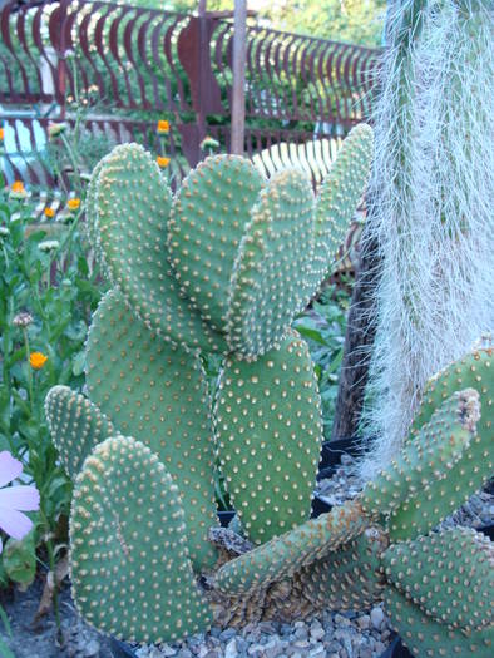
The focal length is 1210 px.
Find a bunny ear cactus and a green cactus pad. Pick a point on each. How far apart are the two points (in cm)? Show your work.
Bunny ear cactus: pixel (167, 405), depth: about 76.4 cm
Green cactus pad: pixel (157, 409), depth: about 76.2 cm
Offset across the image: about 0.7 cm
Depth offset = 76.4 - 76.2 = 0.2 cm
Distance = sqrt(offset across the image^2 + depth offset^2) = sqrt(0.7^2 + 0.2^2) = 0.7 cm
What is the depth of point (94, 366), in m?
0.761
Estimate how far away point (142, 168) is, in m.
0.729
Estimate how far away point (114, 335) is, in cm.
75.8
